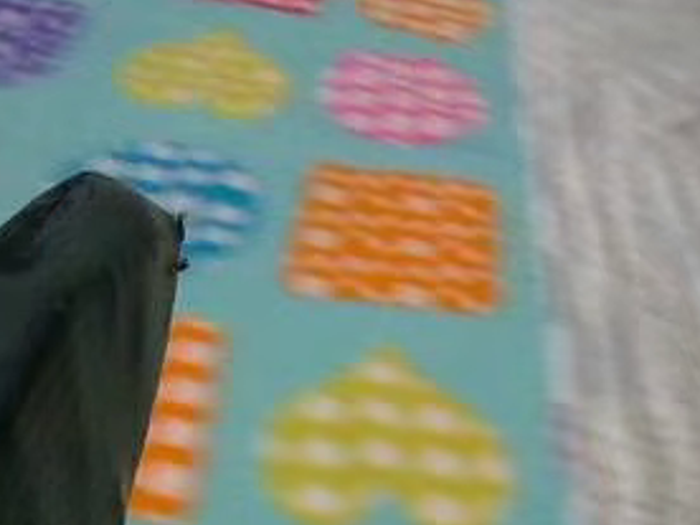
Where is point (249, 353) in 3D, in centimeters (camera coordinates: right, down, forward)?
(-5.5, 5.0, 59.3)

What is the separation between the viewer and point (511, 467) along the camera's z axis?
0.551m

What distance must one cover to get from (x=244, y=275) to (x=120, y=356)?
55.6 cm

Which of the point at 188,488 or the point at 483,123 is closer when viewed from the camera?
the point at 188,488

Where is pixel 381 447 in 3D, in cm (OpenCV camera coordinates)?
(1.7, 9.6, 55.3)

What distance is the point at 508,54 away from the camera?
2.919 feet

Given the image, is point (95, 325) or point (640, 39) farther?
point (640, 39)

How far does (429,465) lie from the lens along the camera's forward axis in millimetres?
547

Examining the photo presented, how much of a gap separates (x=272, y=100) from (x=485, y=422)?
330 millimetres

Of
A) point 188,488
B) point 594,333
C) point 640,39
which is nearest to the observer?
point 188,488

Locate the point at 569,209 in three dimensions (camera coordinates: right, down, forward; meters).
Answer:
(0.156, -0.038, 0.730)

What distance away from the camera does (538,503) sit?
0.536 m

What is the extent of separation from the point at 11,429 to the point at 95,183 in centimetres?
3.1

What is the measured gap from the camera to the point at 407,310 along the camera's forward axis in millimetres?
633

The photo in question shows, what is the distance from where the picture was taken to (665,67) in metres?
0.914

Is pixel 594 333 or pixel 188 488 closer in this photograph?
pixel 188 488

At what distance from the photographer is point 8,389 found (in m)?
0.067

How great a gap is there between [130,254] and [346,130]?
690mm

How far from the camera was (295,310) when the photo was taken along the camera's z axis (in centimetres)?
62.4

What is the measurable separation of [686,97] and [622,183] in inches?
6.42

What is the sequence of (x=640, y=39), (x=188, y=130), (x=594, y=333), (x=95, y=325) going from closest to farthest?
(x=95, y=325), (x=594, y=333), (x=188, y=130), (x=640, y=39)

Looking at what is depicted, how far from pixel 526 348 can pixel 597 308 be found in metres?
0.067

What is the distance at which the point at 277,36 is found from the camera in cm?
86.0
